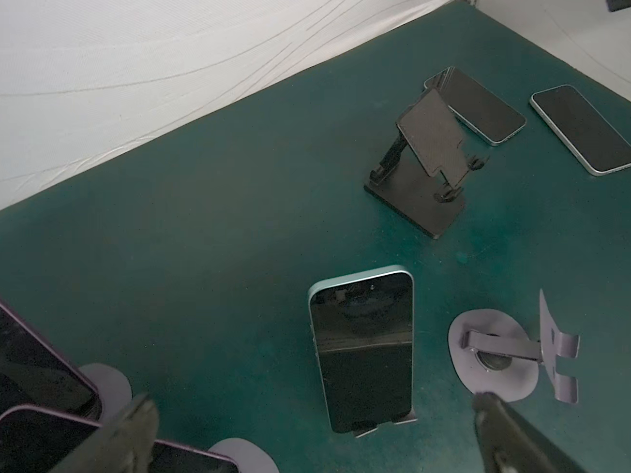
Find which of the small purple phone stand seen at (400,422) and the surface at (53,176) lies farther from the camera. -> The surface at (53,176).
